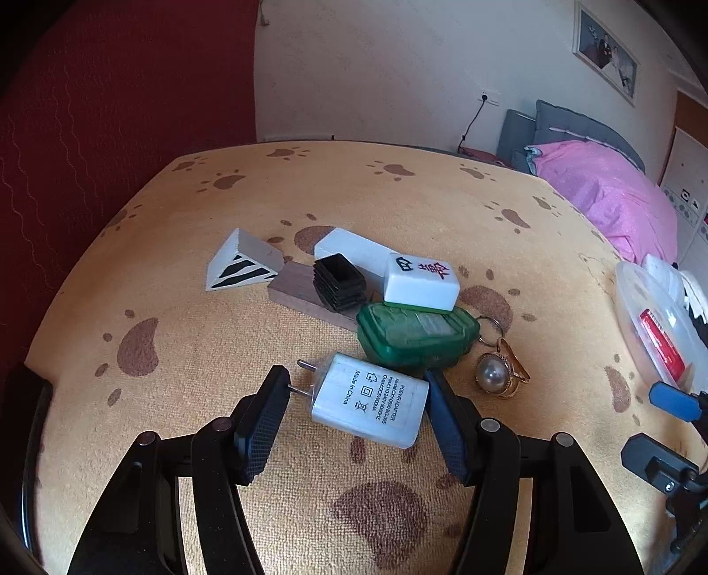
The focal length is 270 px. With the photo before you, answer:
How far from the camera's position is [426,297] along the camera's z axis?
0.453 ft

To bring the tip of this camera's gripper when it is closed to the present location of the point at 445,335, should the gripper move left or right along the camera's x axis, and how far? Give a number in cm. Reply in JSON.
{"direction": "right", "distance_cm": 4.6}

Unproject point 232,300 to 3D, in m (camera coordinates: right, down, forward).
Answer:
(-0.079, 0.000, 0.165)

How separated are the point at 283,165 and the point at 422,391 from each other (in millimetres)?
327

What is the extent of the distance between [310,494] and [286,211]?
22.5cm

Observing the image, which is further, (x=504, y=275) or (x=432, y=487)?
(x=504, y=275)

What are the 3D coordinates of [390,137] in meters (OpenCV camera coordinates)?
(0.214, -0.959, 1.392)

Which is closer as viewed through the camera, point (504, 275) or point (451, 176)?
point (504, 275)

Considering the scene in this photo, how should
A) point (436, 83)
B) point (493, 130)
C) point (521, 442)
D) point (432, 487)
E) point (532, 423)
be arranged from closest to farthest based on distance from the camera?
point (521, 442) < point (432, 487) < point (532, 423) < point (436, 83) < point (493, 130)

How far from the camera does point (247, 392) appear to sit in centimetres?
12.6

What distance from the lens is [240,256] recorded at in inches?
6.18

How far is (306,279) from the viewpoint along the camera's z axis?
0.163 m

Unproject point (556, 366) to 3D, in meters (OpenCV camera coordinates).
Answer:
(0.142, 0.046, 0.149)

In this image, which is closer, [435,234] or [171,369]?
[171,369]

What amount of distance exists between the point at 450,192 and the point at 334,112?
4.405ft

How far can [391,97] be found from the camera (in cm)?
121.0

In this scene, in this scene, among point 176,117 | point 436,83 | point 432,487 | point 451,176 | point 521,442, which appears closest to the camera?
point 521,442

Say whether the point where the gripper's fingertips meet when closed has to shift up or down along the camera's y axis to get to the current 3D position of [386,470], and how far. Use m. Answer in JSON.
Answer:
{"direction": "down", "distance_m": 0.043}

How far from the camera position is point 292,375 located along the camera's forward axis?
136mm

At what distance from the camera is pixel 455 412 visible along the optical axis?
0.083 m

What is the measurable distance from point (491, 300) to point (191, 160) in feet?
1.544

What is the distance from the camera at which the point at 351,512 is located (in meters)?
0.092

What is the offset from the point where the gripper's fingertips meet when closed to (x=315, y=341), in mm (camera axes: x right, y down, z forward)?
(-21, -12, 20)

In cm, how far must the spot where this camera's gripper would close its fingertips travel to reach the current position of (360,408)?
3.4

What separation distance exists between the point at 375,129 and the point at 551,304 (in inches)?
60.12

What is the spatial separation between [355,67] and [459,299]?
1.535m

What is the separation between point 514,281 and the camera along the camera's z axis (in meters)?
0.204
